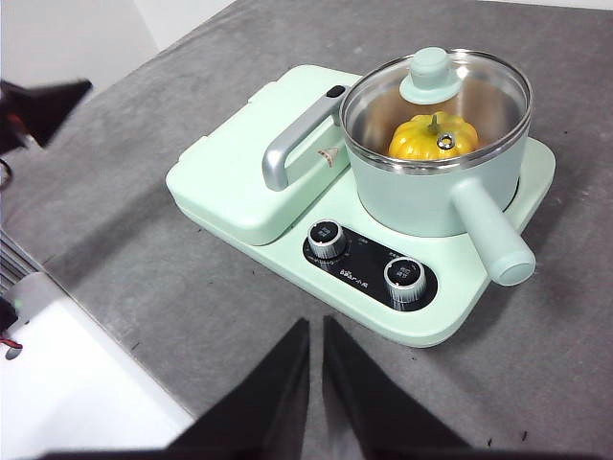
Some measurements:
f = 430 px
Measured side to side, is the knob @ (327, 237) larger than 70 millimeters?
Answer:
no
